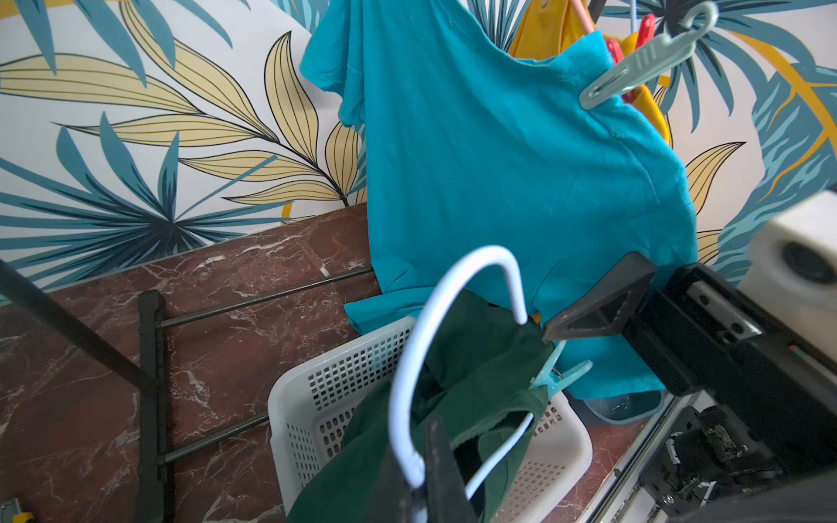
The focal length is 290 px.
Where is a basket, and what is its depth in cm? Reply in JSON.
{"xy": [318, 393], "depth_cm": 40.4}
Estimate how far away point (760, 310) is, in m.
0.16
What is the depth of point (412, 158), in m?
0.40
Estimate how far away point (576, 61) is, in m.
0.20
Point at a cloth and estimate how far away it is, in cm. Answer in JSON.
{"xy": [489, 155], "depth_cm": 29.6}
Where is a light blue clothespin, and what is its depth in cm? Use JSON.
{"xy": [664, 51], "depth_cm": 15.7}
